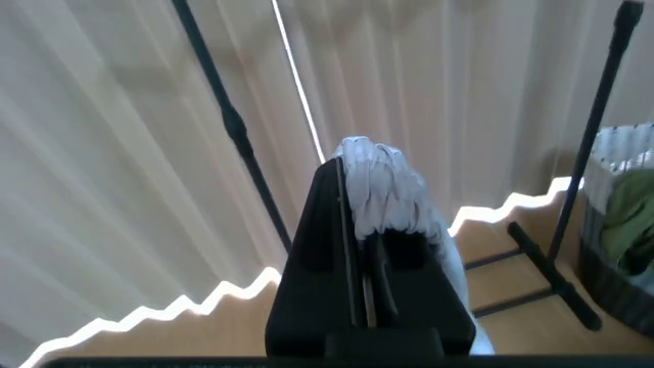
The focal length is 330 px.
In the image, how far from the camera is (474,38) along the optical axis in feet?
2.714

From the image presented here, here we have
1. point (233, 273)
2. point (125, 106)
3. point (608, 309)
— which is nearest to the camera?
point (125, 106)

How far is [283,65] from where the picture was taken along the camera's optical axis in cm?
77.3

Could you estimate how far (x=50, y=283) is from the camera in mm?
1067

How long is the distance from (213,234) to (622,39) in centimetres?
111.4

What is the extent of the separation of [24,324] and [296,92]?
4.136 ft

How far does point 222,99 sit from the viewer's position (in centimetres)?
52.2

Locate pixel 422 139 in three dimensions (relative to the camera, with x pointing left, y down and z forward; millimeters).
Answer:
(-308, -137, 999)

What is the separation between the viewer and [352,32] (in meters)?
0.756

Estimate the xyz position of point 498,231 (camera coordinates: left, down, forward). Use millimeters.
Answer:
(-652, 170, 1207)

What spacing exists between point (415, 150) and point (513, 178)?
1.410ft

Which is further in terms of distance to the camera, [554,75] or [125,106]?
[554,75]

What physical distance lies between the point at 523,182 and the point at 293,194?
0.834m

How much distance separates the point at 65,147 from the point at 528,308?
1.340m

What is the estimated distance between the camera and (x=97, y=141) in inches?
31.58

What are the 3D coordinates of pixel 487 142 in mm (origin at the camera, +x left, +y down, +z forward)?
(-534, -135, 1049)

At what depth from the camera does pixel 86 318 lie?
1216 millimetres

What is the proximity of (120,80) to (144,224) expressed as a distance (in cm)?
44.9

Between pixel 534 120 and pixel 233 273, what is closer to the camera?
pixel 534 120

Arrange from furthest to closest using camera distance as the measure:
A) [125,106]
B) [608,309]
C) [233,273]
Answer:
[233,273]
[608,309]
[125,106]

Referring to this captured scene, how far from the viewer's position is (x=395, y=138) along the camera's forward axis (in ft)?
3.206

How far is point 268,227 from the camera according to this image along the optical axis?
1072 millimetres

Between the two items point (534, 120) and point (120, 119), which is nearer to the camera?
point (120, 119)
